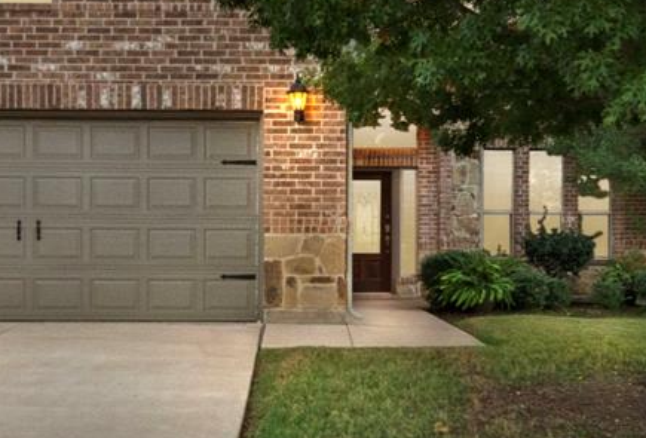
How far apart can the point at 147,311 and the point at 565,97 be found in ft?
18.3

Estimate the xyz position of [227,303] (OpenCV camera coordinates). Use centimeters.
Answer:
(-109, 95, 1108)

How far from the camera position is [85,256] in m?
10.9

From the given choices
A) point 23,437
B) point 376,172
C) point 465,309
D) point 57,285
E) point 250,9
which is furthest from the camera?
point 376,172

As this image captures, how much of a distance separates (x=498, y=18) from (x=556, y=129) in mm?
2153

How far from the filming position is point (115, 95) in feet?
34.6

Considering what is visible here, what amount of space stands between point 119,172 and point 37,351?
2644 millimetres

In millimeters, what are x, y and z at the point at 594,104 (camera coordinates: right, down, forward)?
(2049, -888, 7652)

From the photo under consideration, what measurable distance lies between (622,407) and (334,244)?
4.80m

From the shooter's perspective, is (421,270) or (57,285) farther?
(421,270)

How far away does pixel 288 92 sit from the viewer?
10779mm

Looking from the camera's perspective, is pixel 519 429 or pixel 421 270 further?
pixel 421 270

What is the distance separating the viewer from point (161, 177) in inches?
430

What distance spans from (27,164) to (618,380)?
6612 millimetres

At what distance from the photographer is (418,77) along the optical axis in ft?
18.6

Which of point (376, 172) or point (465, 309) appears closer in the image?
point (465, 309)

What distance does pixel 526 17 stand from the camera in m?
5.23

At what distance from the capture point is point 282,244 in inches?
431

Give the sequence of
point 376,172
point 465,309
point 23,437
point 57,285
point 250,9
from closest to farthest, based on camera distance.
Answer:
1. point 23,437
2. point 250,9
3. point 57,285
4. point 465,309
5. point 376,172

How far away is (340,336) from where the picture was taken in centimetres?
1019

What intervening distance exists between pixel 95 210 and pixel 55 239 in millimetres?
565

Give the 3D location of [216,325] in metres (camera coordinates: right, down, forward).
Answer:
(-1.20, 1.17, 10.83)

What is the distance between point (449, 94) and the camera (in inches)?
299
